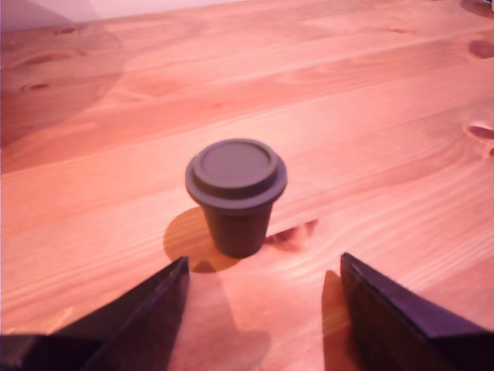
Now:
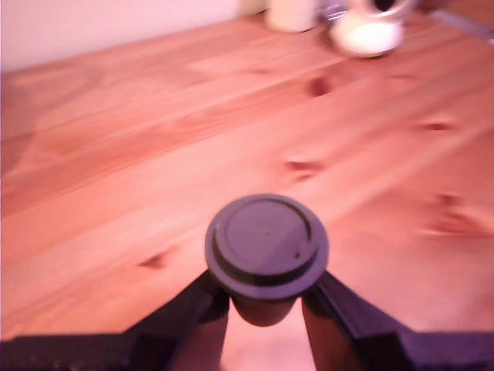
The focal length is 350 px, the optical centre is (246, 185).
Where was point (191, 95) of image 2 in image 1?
[312, 48]
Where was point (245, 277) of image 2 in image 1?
moved
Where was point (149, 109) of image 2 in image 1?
[260, 59]
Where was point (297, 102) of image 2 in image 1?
[460, 62]
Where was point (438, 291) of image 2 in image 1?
out of view
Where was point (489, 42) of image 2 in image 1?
out of view
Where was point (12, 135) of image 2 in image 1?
[97, 74]
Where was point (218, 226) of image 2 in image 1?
moved
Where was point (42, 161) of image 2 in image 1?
[129, 101]
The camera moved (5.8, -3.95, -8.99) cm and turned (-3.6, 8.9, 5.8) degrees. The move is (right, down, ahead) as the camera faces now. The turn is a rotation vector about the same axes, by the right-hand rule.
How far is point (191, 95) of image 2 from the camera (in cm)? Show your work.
Same point in image 1: (312, 48)
Lens distortion: small
With the camera's turn undone = (312, 48) rotated by (3.6, -8.9, -5.8) degrees = (243, 21)
Parallax in y = 21 - 95 = -74 px
Pixels from centre = 21 - 185 = -164 px
Depth = (focal length * move down - pixels from centre * move ahead) / parallax = (350 * (-3.95) - (-164) * (-8.99)) / (-74) = (-1382.5 - 1474.36) / (-74) = -2856.86 / (-74) = 38.6 cm
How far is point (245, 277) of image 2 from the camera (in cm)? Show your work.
Same point in image 1: it moved, so can't triangulate
Depth: about 8.5 cm
